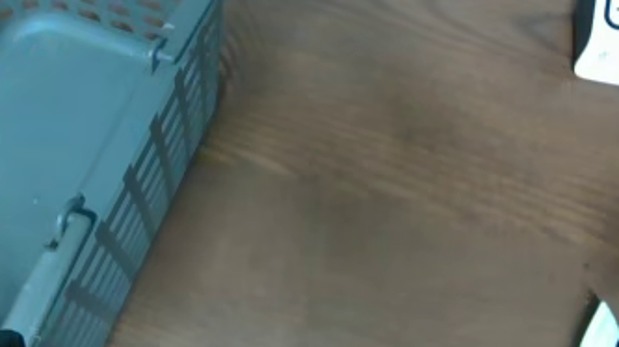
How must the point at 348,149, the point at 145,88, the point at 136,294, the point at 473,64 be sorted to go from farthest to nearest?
the point at 473,64
the point at 348,149
the point at 136,294
the point at 145,88

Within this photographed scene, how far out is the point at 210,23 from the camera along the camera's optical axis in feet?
1.265

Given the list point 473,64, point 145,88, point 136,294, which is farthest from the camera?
point 473,64

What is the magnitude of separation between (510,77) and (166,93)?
1.467ft

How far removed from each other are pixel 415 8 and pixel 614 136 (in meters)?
0.254

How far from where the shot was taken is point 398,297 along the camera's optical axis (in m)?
0.556

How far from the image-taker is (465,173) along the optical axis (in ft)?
1.984

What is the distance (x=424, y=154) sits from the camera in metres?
0.610

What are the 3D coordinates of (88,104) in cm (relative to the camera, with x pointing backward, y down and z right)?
(-58.1, -6.7, -21.3)

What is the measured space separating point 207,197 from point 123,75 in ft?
0.488

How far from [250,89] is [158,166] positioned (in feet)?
0.759

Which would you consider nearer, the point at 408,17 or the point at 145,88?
the point at 145,88

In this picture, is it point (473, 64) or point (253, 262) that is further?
point (473, 64)

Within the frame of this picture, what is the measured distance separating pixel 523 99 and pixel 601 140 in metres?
0.090

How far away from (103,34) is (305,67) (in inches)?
8.17

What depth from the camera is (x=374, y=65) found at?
64.5cm

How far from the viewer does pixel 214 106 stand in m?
0.601

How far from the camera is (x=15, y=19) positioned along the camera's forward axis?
1.943 feet

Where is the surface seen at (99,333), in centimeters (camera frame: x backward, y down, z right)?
(-46.7, 12.2, -16.1)

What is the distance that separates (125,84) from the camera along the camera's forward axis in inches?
23.28

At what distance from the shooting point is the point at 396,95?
2.079ft

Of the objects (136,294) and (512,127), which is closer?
(136,294)

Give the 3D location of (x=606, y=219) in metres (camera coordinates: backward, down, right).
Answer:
(-0.597, 0.046, 0.294)
